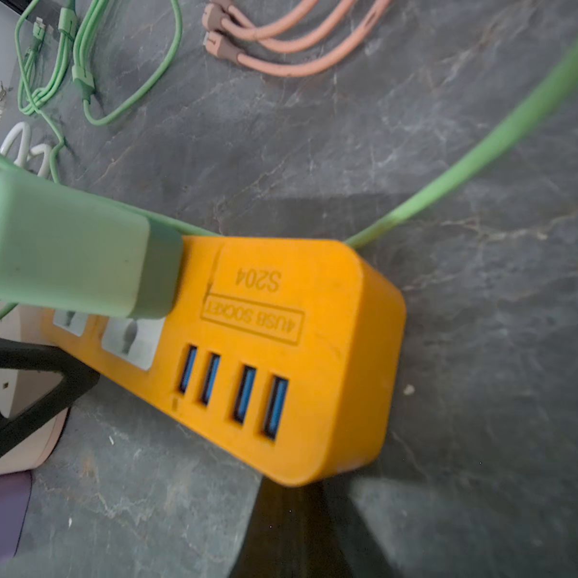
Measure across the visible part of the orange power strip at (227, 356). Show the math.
True size ≈ 5.3 cm
Opposite edges: (185, 425), (300, 240)
Size in the image = √((300 - 185)² + (425 - 240)²) = 218 px
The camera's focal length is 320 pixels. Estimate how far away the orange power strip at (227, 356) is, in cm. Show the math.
Distance = focal length × true size / size in the image = 320 × 5.3 / 218 = 7.8 cm
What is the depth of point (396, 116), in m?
0.10
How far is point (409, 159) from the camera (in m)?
0.10
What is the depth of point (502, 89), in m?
0.09
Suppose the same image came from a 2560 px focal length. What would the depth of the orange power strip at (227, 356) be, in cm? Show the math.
Distance = focal length × true size / size in the image = 2560 × 5.3 / 218 = 62.2 cm
